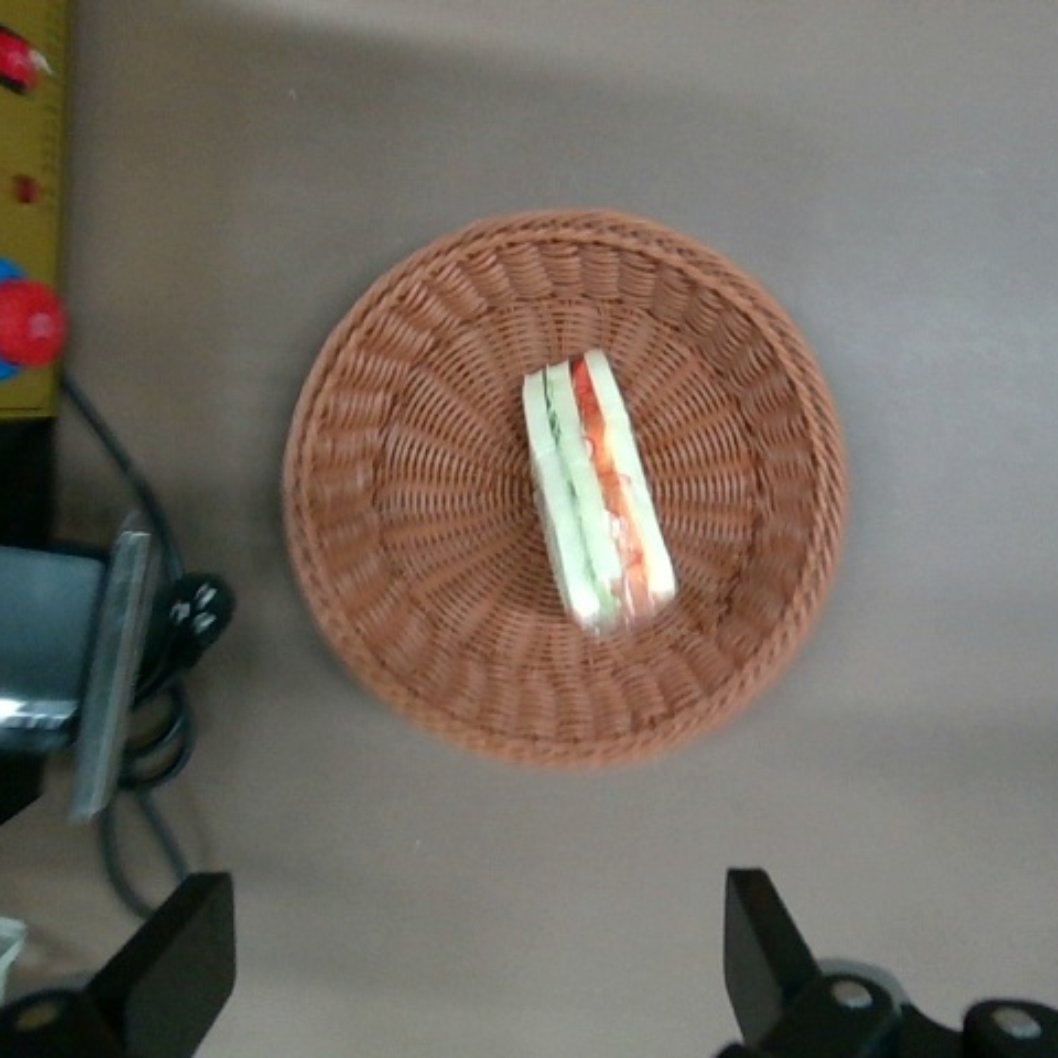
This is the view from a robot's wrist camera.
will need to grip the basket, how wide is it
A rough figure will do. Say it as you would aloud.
two hundred ninety-three millimetres

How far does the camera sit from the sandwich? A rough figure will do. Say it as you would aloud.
four hundred four millimetres

